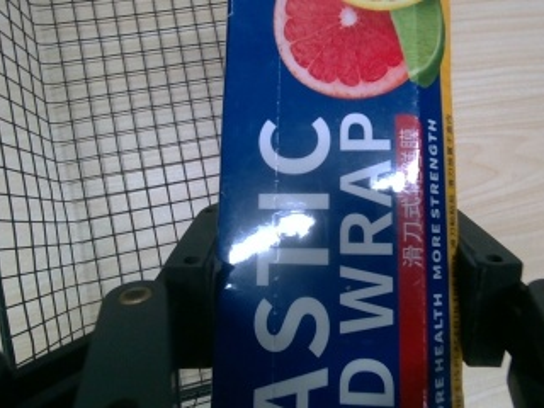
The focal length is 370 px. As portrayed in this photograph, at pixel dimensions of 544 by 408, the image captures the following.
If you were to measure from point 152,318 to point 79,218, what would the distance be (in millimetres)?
204

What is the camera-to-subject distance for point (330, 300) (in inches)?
2.93

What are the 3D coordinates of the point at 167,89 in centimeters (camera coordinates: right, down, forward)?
(-6.9, -7.6, 24.8)

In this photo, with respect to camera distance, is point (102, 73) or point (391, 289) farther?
point (102, 73)

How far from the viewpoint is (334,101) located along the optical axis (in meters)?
0.080

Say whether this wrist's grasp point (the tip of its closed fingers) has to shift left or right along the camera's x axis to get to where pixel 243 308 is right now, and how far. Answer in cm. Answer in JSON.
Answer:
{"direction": "left", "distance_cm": 2.2}

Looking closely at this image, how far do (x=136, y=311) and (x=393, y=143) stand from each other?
0.195 feet

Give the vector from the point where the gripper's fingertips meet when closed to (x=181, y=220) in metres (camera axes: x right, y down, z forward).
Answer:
(-0.075, 0.004, 0.131)

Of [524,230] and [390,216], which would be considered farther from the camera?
[524,230]

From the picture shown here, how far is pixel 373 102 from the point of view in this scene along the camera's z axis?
7.9 centimetres

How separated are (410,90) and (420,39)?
1.2 cm

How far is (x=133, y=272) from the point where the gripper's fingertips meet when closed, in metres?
0.169

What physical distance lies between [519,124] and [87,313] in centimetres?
33.0

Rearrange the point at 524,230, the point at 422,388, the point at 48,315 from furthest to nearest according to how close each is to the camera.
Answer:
the point at 524,230 → the point at 48,315 → the point at 422,388

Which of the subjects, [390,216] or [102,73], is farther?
[102,73]

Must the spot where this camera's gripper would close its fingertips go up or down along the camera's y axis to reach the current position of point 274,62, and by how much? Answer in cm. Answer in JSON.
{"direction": "up", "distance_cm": 3.8}

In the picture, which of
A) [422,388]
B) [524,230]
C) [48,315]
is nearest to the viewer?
[422,388]

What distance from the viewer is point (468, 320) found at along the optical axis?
0.072m

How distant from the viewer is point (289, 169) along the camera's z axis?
0.079 meters

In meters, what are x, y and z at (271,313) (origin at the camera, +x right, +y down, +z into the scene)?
(0.000, 0.022, 0.075)

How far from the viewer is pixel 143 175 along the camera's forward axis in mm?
243

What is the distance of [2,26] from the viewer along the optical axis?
238 millimetres

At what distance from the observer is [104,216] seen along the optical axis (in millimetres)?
239

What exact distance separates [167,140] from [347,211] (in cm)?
19.4

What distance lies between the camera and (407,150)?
0.077 meters

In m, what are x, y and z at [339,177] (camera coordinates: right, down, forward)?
(0.014, -0.006, 0.077)
